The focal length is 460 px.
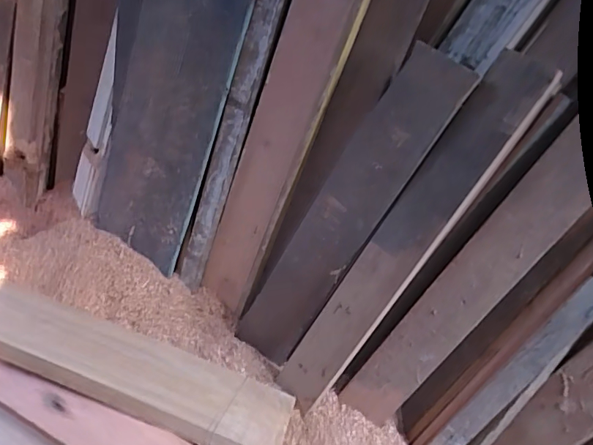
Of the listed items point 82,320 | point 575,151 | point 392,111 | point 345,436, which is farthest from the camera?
point 82,320

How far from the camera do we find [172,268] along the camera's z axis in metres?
1.15

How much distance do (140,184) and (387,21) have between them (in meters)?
0.68

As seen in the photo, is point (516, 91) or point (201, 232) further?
point (201, 232)

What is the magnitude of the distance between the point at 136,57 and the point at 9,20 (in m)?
0.39

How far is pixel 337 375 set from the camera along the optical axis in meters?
0.94

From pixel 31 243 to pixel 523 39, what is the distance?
3.931 feet

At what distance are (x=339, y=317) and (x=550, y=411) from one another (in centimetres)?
43.2

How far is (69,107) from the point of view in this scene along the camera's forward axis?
1.31 metres

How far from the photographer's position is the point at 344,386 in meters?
1.00

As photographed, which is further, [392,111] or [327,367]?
[327,367]

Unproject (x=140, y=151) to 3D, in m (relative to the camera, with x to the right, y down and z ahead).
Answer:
(-0.373, -0.171, 1.096)

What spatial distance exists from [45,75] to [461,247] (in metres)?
1.13

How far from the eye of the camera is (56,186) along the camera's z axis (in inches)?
56.01

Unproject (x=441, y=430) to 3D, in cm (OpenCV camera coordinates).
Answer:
(29.9, 42.9, 94.2)

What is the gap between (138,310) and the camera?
43.54 inches

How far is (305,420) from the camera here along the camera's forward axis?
0.95m

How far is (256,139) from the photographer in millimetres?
967

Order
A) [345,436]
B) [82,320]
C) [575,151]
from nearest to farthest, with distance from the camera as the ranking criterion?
[575,151] → [345,436] → [82,320]

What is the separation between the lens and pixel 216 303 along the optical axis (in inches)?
44.58

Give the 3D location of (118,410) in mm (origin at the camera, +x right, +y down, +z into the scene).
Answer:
(-323, 343, 833)

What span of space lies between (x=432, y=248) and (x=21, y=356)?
80.6 cm

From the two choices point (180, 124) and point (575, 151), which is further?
point (180, 124)
